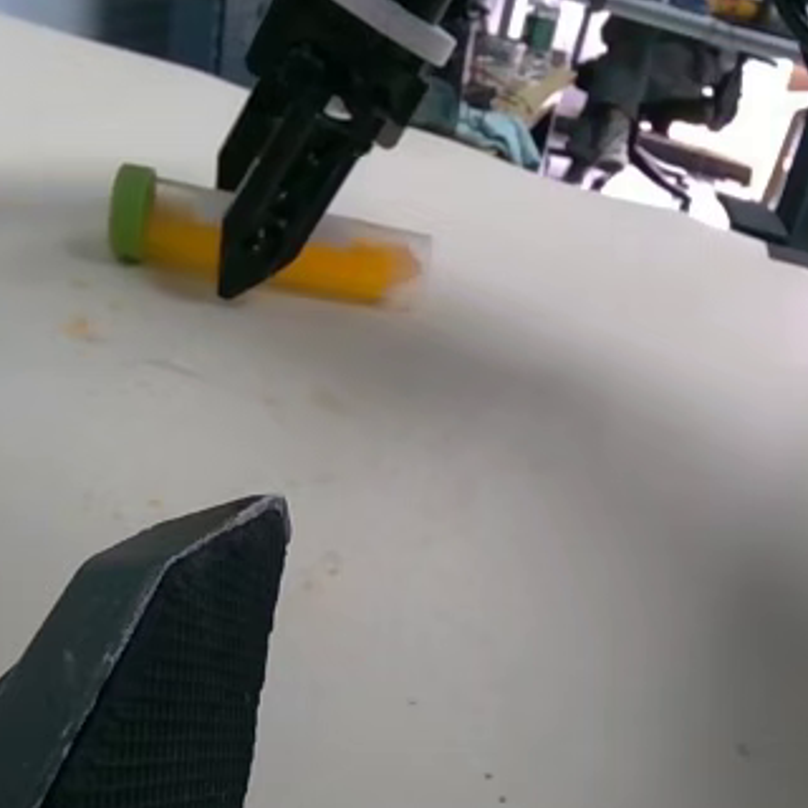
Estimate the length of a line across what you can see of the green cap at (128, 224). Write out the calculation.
Physical size ≈ 3.5 cm
Endpoints: (122, 261), (138, 164)
Size in the image = √((138 − 122)² + (261 − 164)²) = 98 px
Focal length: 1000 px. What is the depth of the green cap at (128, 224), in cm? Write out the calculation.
Distance = focal length × physical size ÷ size in the image = 1000 × 3.5 ÷ 98 = 35.7 cm
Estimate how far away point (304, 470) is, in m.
0.278
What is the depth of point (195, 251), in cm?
36.7
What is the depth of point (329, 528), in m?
0.257
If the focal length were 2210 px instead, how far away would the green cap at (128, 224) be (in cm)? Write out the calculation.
Distance = focal length × physical size ÷ size in the image = 2210 × 3.5 ÷ 98 = 78.9 cm
